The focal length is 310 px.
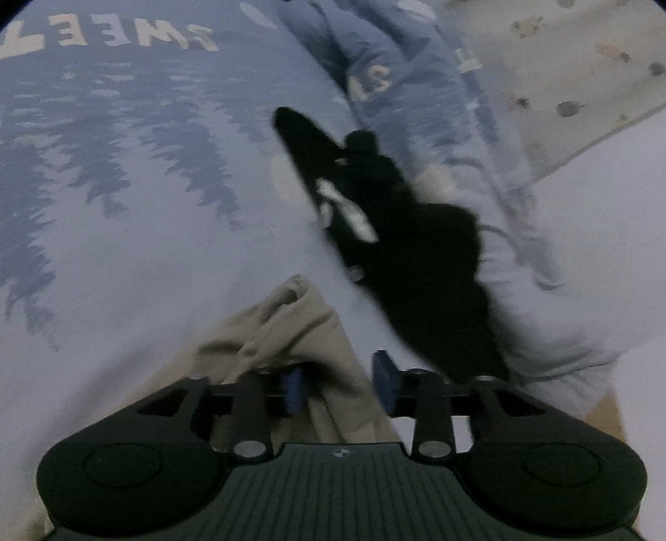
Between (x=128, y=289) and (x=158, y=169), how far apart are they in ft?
0.275

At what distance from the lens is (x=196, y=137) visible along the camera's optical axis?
197 millimetres

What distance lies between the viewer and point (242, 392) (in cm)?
8.8

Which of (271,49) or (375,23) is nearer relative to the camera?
(271,49)

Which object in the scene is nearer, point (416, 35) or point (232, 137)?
point (232, 137)

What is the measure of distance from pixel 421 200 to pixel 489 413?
0.463m

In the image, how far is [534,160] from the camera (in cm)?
88.5

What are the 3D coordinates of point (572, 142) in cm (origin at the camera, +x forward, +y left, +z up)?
(79.1, -82.2, 50.6)

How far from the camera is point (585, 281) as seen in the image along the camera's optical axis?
1016 millimetres

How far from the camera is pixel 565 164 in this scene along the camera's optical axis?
2.768ft

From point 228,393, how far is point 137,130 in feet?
0.601

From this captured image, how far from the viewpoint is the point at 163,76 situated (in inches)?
7.26

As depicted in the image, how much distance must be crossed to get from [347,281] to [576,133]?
3.599ft

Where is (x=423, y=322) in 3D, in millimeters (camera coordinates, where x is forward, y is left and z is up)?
(349, -94, -44)

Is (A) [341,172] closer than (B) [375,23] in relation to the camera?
Yes

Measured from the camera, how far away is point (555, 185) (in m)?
0.898

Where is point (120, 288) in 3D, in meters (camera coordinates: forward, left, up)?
(0.124, 0.108, -0.002)

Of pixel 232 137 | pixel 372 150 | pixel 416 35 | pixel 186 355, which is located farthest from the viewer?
pixel 416 35

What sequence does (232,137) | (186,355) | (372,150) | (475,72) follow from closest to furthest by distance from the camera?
(186,355) < (232,137) < (372,150) < (475,72)

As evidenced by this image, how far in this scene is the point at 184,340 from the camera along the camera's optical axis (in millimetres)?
144

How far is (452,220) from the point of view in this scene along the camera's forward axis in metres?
0.458

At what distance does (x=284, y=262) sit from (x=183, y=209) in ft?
0.279

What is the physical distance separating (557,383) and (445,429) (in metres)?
0.961
